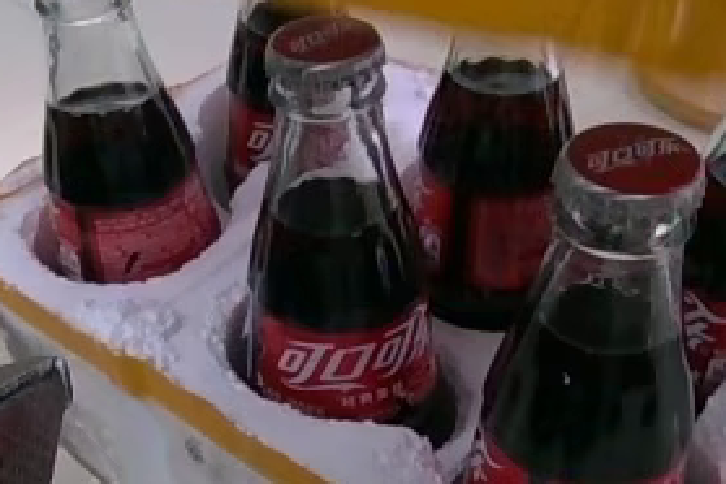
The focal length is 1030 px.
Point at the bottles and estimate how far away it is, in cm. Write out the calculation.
Location: (342, 292)
Endpoints: (248, 257), (416, 221)
Size in pixels = √((416 − 248)² + (257 − 221)²) = 172 px
Physical size ≈ 4.5 cm
Depth = focal length × physical size / size in pixels = 1030 × 4.5 / 172 = 26.9 cm
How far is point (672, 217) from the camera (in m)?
0.196
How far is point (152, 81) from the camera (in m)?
0.309
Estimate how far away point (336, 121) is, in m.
0.240
